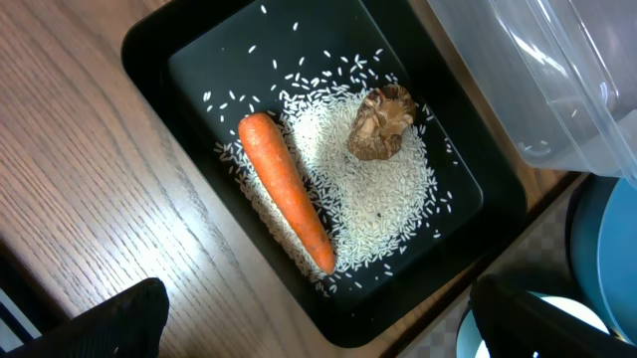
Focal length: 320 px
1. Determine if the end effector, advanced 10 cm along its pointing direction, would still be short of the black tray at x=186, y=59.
yep
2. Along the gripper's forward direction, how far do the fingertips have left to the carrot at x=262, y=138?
144 mm.
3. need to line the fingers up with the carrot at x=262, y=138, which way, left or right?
The answer is left.
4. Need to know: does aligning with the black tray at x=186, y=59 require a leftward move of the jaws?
yep
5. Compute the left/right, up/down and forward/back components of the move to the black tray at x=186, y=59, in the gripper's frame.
The gripper should go 102 mm left, 47 mm up and 189 mm forward.
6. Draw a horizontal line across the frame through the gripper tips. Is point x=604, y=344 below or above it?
In the frame, point x=604, y=344 is below the gripper tips.
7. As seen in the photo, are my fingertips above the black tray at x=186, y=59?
Nope.
